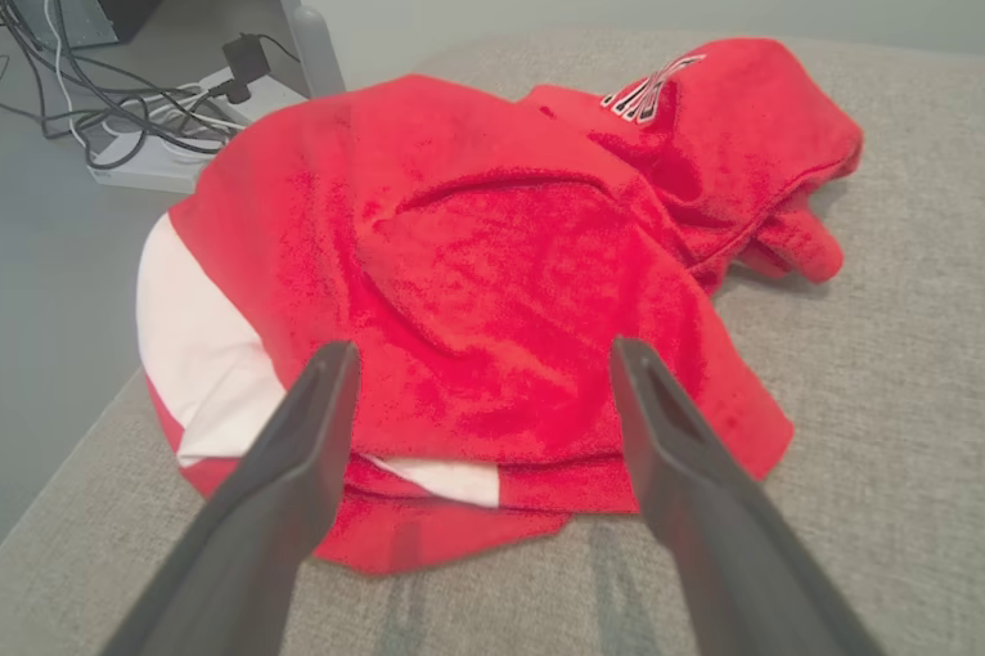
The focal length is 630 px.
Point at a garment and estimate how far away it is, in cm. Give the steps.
Location: (428, 220)
Opposite edges: (152, 388), (817, 220)
Size in the image = sqrt((817 - 152)^2 + (388 - 220)^2) = 686 px
True size: about 21.6 cm
Distance = focal length * true size / size in the image = 630 * 21.6 / 686 = 19.8 cm
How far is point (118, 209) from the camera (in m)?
0.952
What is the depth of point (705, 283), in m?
0.186
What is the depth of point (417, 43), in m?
0.695
